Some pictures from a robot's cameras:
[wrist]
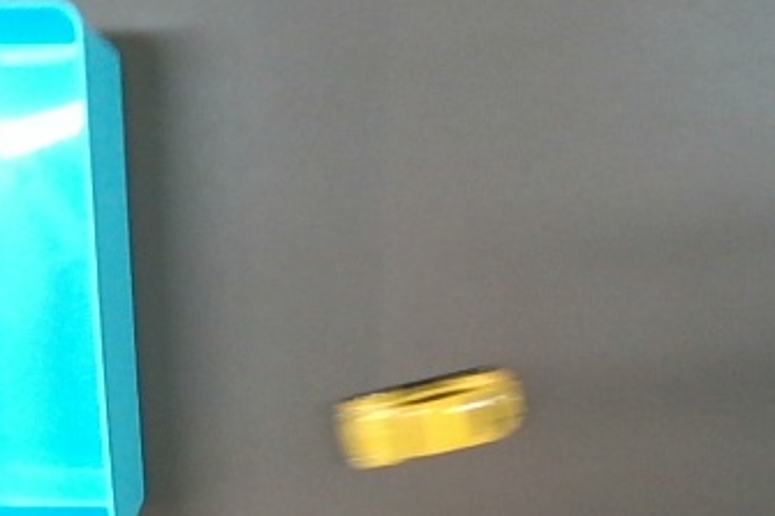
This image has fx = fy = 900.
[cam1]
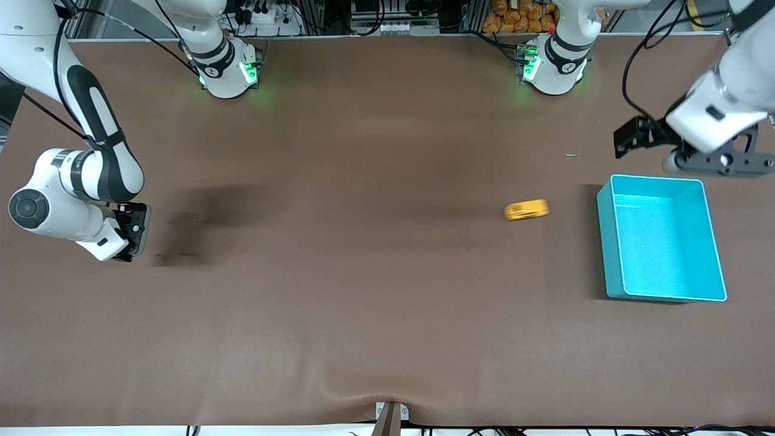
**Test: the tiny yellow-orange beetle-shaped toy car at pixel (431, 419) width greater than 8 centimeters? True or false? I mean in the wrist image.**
false

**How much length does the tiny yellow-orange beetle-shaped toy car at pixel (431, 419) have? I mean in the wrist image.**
About 12.6 centimeters.

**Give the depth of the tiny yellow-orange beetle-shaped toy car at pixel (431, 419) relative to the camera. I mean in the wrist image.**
Depth: 58.8 centimeters.

